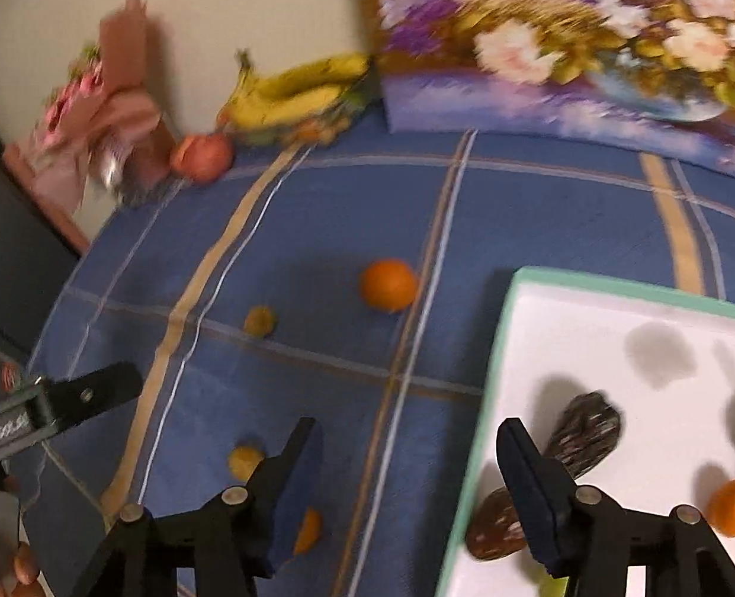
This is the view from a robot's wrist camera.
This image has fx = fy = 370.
In camera coordinates, point x=638, y=525 has a depth of five centimetres.
The range from the camera to point x=314, y=594 is sixteen centimetres.
A straight line from point x=613, y=361 to point x=666, y=149 would be twenty-eight centimetres long.
The distance from the camera to point x=289, y=136 exceeds that to point x=335, y=188 by eight centimetres.
The z-distance from the camera to point x=478, y=397 is twenty-one centimetres.
The distance between the lens and point x=666, y=149 is twenty-seven centimetres.
